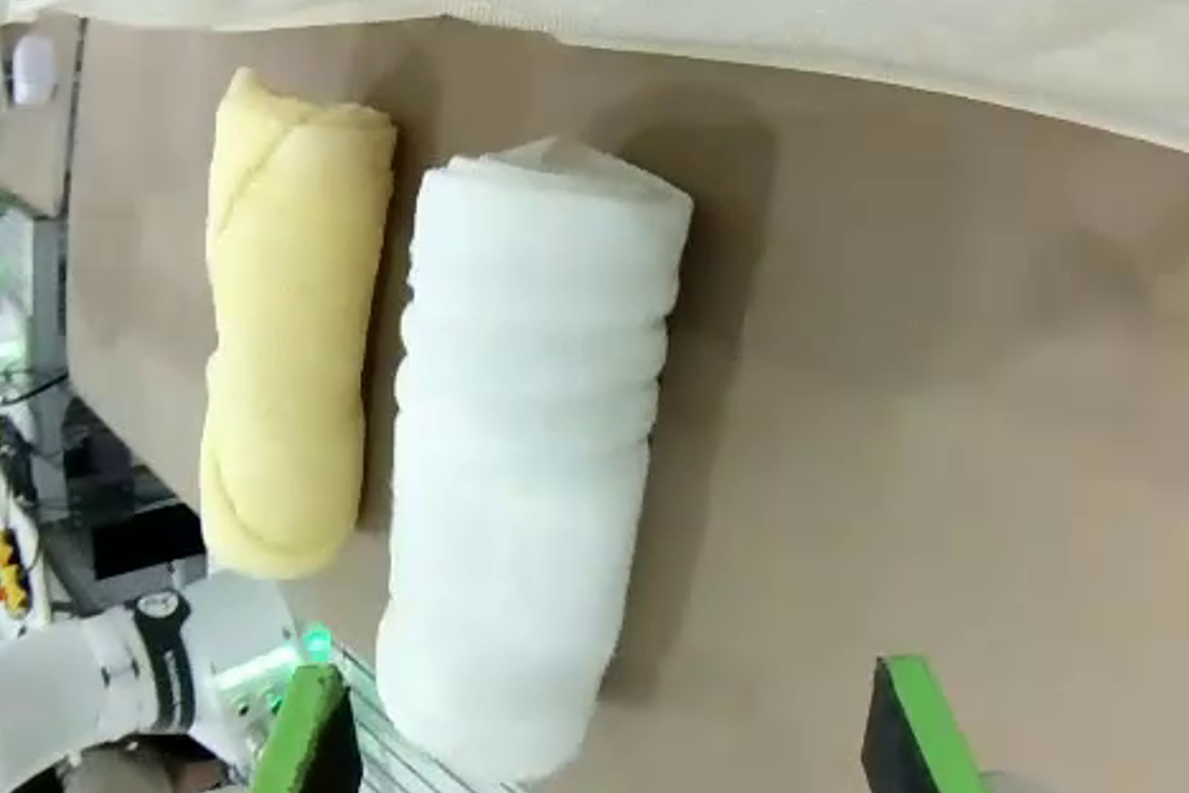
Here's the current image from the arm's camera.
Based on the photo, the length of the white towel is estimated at 8.7 inches.
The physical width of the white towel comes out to 3.1 inches.
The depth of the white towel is 10.6 inches.
